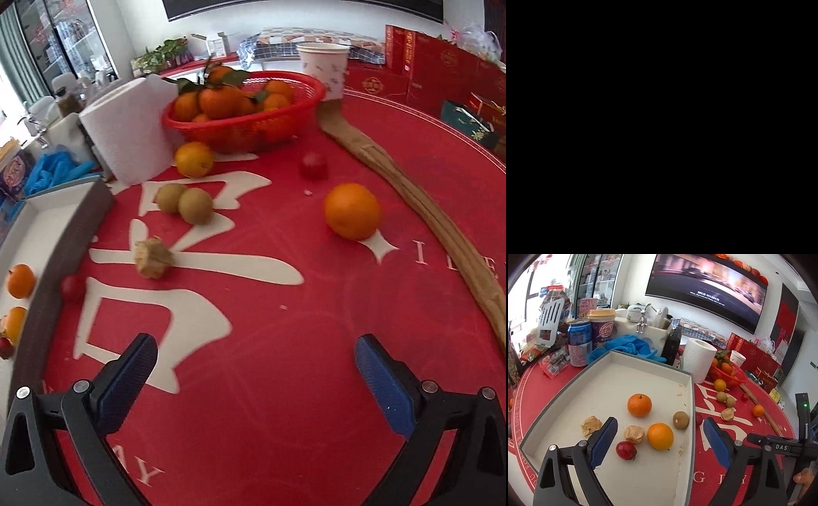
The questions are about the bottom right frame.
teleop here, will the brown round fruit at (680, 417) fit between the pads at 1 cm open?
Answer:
Nope.
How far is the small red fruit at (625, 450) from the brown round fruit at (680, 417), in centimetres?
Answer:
9.3 cm.
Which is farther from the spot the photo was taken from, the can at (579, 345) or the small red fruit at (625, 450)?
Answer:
The can.
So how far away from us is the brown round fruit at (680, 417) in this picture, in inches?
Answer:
6.8 in.
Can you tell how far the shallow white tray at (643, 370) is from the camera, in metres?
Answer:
0.282 m.
